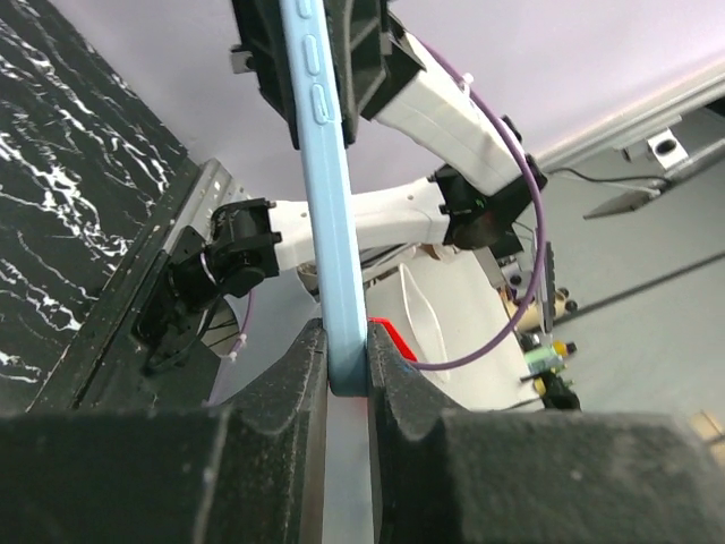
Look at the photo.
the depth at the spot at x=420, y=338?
Roughly 1.3 metres

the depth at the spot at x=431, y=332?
Roughly 1.4 metres

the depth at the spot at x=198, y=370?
Roughly 0.5 metres

